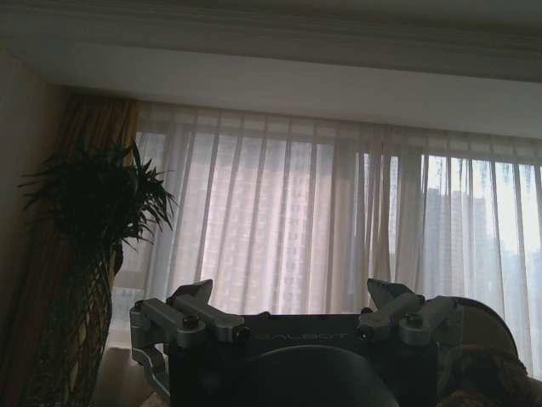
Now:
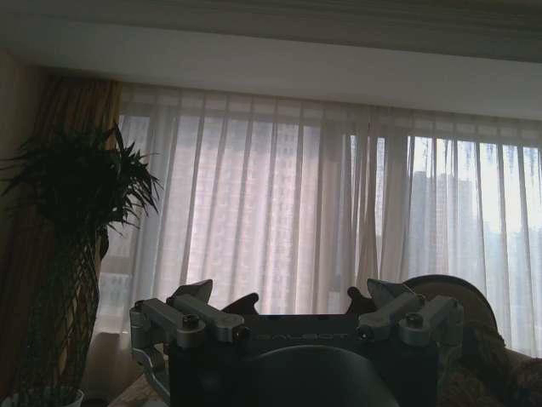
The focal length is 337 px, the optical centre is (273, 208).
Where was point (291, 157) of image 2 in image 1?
[304, 174]
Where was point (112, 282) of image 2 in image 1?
[125, 296]
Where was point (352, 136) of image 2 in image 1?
[366, 155]
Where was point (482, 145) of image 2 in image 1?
[497, 164]
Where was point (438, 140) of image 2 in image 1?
[452, 159]
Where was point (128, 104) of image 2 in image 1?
[146, 122]
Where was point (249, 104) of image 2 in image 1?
[263, 122]
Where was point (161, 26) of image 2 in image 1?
[180, 48]
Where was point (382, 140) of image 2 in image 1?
[395, 158]
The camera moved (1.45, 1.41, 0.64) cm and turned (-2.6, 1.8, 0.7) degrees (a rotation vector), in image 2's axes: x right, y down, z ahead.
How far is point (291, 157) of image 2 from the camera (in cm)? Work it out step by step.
Same point in image 1: (304, 174)
Lens distortion: small
Corrected for the turn = (304, 174) rotated by (2.6, -1.8, -0.7) degrees = (293, 158)
Parallax in x = 293 - 291 = 2 px, too small to triangulate
Estimated depth ≈ 256.7 cm
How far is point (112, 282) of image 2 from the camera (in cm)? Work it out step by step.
Same point in image 1: (125, 296)
Lens distortion: small
Corrected for the turn = (125, 296) rotated by (2.6, -1.8, -0.7) degrees = (115, 283)
Parallax in x = 115 - 112 = 3 px, too small to triangulate
Estimated depth ≈ 240.2 cm
